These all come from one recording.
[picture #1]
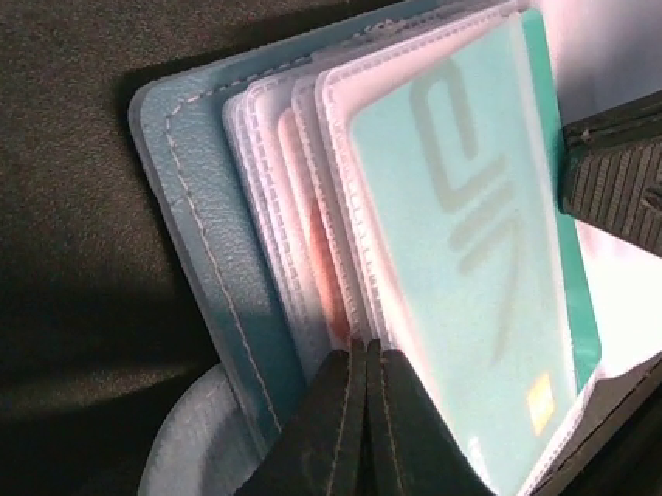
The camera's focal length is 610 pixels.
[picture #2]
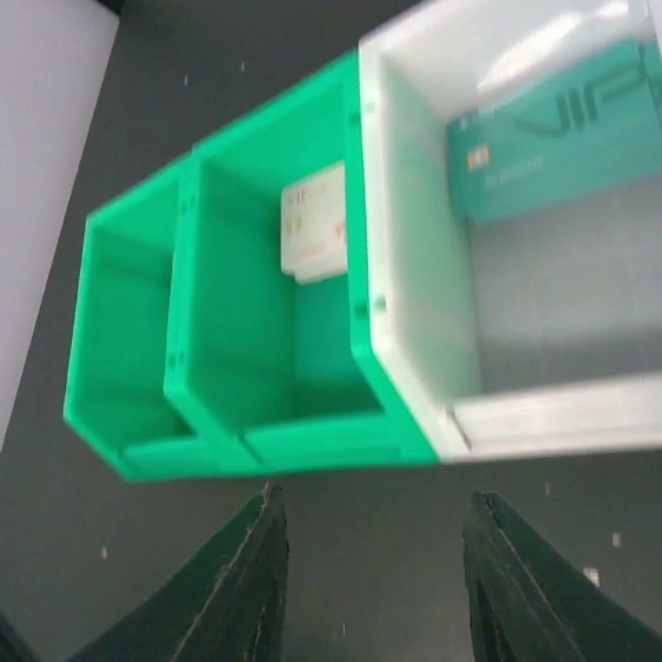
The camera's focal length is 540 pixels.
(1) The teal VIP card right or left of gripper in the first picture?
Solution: right
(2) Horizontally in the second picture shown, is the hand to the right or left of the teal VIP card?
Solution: left
